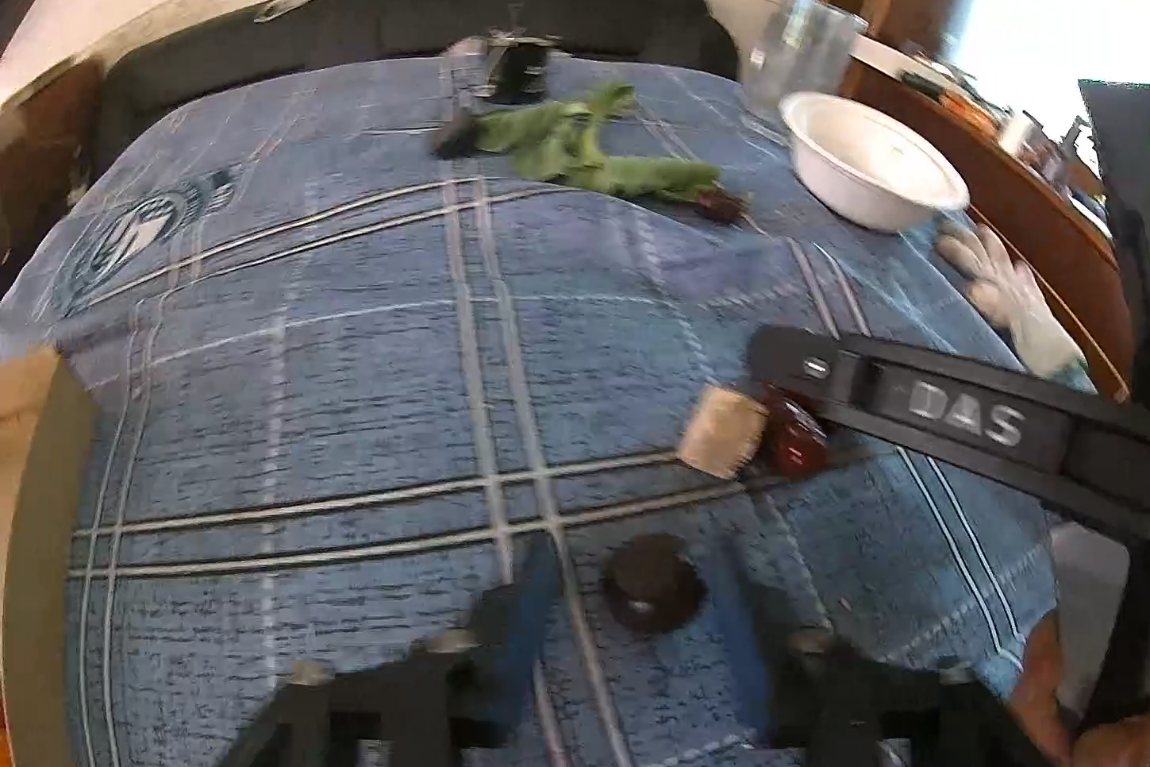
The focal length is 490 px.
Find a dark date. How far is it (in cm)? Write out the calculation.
Position in the image: (653, 594)
Endpoints: (607, 606), (693, 565)
Apparent size = sqrt((693 - 607)^2 + (606 - 565)^2) = 95 px
Actual size: about 2.4 cm
Depth = focal length * actual size / apparent size = 490 * 2.4 / 95 = 12.4 cm
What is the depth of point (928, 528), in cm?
15.9
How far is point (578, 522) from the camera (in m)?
0.137
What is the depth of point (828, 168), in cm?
27.1
